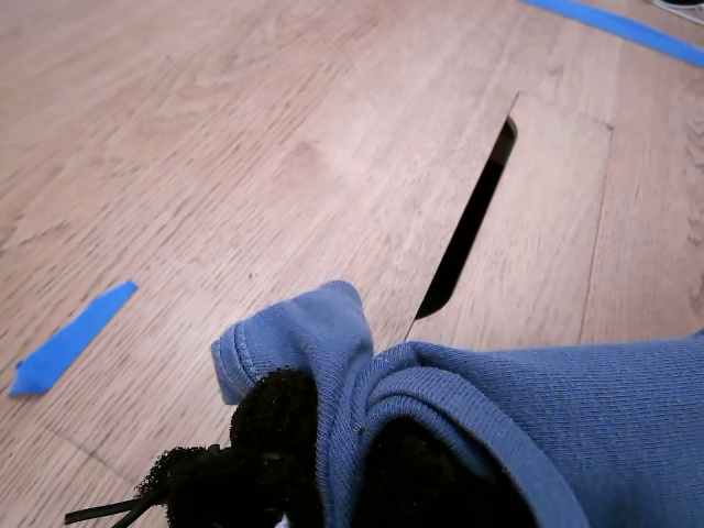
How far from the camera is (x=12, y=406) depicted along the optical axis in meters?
0.162

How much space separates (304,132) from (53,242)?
0.166m

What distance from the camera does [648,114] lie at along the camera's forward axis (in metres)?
0.338

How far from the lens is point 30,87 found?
0.268m

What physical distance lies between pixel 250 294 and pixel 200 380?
48mm

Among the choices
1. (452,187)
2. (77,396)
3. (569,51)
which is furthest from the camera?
(569,51)

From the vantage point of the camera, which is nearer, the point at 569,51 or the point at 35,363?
the point at 35,363

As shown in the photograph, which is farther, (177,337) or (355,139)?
(355,139)

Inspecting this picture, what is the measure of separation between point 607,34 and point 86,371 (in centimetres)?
55.7

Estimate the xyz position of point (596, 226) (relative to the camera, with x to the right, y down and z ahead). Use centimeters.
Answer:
(16.4, -2.4, 25.8)

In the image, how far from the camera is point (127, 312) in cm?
18.9

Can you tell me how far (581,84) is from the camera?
0.353 metres

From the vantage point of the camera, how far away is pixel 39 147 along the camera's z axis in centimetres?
23.9

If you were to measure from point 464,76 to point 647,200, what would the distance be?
0.578 ft

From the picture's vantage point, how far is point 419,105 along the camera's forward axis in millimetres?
309

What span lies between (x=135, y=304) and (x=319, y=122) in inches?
6.90

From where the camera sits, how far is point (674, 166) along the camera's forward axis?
0.302 meters

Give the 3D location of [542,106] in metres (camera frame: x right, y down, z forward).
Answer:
(0.163, -0.133, 0.327)

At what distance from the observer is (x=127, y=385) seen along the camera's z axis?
0.172 meters

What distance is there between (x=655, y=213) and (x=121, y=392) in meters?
0.345

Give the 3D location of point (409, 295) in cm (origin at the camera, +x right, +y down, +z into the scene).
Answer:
(3.2, 1.9, 21.3)

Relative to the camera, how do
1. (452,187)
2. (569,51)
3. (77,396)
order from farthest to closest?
(569,51) → (452,187) → (77,396)
